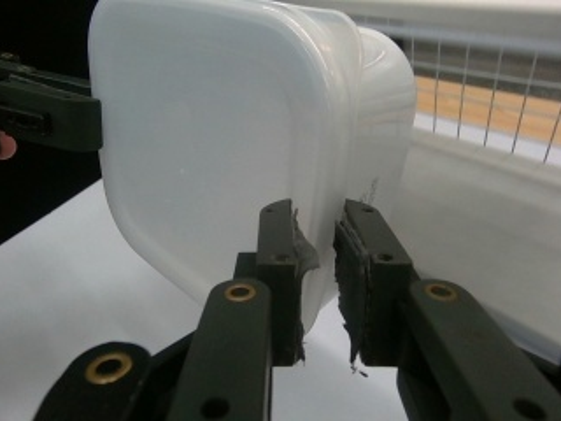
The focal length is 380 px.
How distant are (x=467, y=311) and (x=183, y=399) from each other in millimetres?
47

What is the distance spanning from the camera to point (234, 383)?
47 mm

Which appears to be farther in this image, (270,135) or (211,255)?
(211,255)

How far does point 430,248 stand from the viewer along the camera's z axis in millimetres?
295

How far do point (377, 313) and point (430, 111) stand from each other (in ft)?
1.361

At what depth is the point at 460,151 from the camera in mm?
359

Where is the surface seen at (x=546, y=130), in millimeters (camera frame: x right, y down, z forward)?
(261, -78, 370)

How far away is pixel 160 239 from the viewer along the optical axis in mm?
187

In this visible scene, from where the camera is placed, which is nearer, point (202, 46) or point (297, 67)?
point (297, 67)

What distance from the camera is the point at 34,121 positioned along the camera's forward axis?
0.515 ft

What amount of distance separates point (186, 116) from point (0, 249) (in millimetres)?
428

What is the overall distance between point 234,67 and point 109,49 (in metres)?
0.078

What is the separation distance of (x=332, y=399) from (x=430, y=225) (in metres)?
0.154

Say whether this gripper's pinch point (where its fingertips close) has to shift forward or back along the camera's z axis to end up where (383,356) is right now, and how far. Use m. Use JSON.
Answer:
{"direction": "back", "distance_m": 0.034}

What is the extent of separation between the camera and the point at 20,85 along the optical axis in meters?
0.158

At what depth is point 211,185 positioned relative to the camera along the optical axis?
157 mm

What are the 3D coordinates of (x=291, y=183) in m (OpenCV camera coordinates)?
(0.004, -0.008, 0.117)

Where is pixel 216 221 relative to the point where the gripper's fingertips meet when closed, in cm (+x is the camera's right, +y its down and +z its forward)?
(-3.7, -0.2, 5.0)

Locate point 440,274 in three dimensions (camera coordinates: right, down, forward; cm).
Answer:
(11.8, 4.7, 27.8)

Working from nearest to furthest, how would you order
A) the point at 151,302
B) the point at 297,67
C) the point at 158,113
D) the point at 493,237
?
the point at 297,67 → the point at 158,113 → the point at 493,237 → the point at 151,302

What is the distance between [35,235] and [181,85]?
408 mm

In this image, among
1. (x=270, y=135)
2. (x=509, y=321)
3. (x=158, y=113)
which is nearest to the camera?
(x=270, y=135)

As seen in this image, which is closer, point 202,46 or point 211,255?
point 202,46

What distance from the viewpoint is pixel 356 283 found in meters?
0.081

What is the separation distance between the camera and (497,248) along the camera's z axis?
0.281 metres

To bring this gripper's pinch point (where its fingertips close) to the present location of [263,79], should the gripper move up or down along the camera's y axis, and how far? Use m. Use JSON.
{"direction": "up", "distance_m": 0.044}

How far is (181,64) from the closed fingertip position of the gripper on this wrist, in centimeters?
7.8
